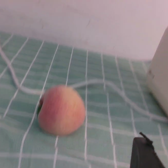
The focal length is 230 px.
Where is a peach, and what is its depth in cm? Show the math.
Pixel: (61, 109)
Opposite edges: (61, 85), (61, 136)
Size in pixels = 136 - 85 = 51 px
Physical size ≈ 7.9 cm
Distance from the camera = focal length * physical size / size in pixels = 230 * 7.9 / 51 = 35.6 cm
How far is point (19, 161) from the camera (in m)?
0.300
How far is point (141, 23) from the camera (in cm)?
69.9
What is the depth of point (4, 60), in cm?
53.8
